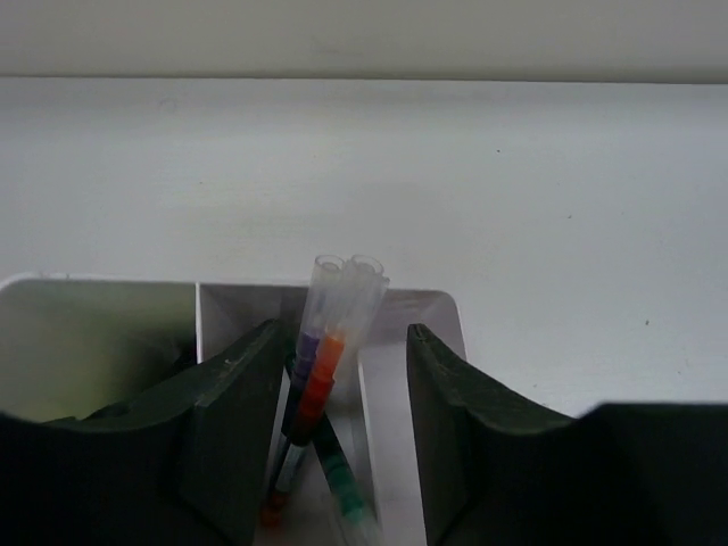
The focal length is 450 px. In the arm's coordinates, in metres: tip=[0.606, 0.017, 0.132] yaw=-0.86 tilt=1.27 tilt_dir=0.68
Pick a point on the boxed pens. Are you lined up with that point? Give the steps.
Boxed pens: at (330, 341)
Where the gripper would land if it went straight down: (340, 342)
Gap right in the image ≈ -0.004 m
Gap up in the image ≈ 0.000 m
Image right, in the arm's axes = (cos(yaw), sin(yaw)) = (cos(-0.86), sin(-0.86)) = (0.652, -0.758)
Image up, in the arm's axes = (-sin(yaw), cos(yaw)) = (0.758, 0.652)
Move = gap right × image right + gap up × image up = -0.004 × (0.652, -0.758) + 0.000 × (0.758, 0.652) = (-0.003, 0.003) m
Goal = tip + move = (0.606, 0.017) + (-0.003, 0.003) = (0.603, 0.020) m
Distance to move = √((-0.003)² + 0.003²) = 0.004 m
Lined up (within 0.02 m)? 0.004 < 0.02, so yes
